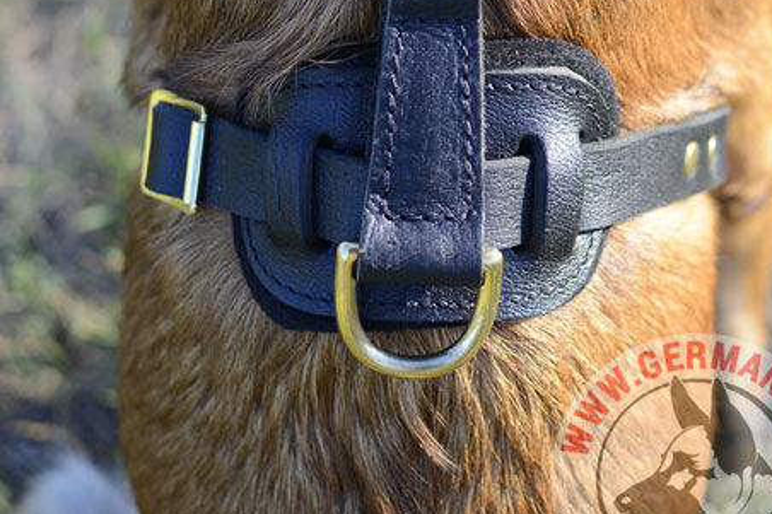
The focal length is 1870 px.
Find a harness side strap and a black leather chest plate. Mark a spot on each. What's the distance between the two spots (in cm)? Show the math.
Harness side strap: pixel (508, 178), depth ≈ 56.9 cm
Black leather chest plate: pixel (514, 156), depth ≈ 57.5 cm
Gap in the image plane ≈ 0.7 cm
Depth gap = 57.5 − 56.9 = 0.6 cm
Total distance = √(gap in the image plane² + depth gap²) = √(0.7² + 0.6²) = 0.9 cm
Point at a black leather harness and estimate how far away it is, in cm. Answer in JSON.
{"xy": [429, 132], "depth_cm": 54.7}
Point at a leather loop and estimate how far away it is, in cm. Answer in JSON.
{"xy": [426, 125], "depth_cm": 54.7}
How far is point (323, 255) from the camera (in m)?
0.575
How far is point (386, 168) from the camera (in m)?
0.547
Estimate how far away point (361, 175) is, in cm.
56.1
